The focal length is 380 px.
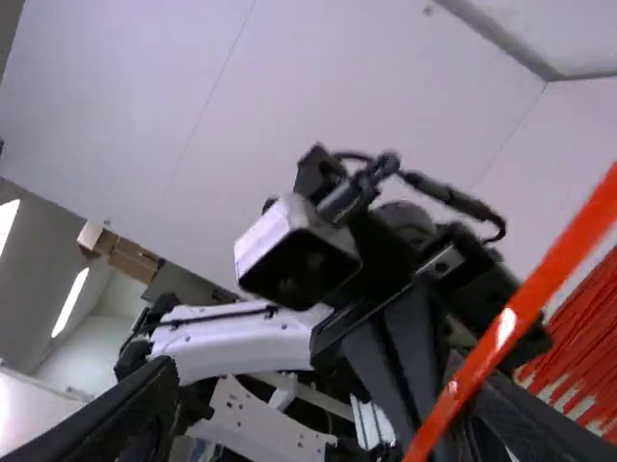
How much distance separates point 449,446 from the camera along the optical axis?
0.115 metres

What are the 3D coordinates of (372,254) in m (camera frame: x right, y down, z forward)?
(0.029, 0.009, 0.178)

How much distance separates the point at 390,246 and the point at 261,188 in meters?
0.692

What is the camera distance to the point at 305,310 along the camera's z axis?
0.172 metres

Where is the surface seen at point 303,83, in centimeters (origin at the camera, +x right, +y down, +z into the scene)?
(-1.4, -31.5, 78.0)

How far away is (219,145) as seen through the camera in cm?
81.3

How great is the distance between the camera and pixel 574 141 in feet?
2.112

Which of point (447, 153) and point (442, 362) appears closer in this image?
point (442, 362)

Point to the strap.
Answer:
(525, 303)

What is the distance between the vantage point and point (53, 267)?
346.8 centimetres

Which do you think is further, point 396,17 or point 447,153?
point 447,153

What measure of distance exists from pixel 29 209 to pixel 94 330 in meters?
2.193

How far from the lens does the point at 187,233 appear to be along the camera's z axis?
87.3cm

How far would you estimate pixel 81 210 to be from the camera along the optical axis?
0.848 meters

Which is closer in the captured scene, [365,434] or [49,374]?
[365,434]

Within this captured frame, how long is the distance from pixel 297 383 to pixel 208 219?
674 mm

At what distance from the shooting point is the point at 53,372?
3898 mm

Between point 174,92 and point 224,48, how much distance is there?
0.135 m
